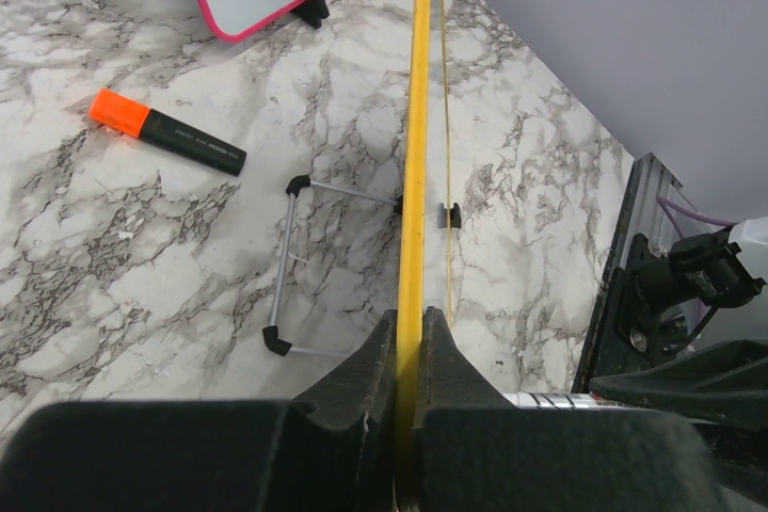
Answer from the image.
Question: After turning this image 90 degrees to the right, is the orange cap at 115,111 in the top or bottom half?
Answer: top

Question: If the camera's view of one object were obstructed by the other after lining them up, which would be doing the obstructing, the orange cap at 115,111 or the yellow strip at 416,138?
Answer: the yellow strip

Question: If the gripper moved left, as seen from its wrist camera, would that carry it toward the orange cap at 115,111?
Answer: yes

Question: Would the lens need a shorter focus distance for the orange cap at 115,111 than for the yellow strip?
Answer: no

